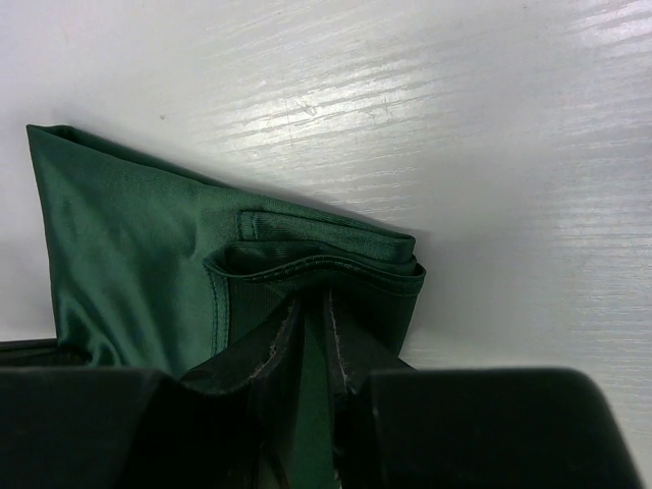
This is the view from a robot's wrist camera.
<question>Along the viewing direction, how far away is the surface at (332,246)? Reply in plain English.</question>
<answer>13.6 centimeters from the camera.</answer>
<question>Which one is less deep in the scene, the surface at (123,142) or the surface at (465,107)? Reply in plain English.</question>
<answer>The surface at (465,107) is nearer the lens.</answer>
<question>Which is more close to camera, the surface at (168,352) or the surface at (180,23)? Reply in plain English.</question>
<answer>The surface at (180,23), I think.</answer>
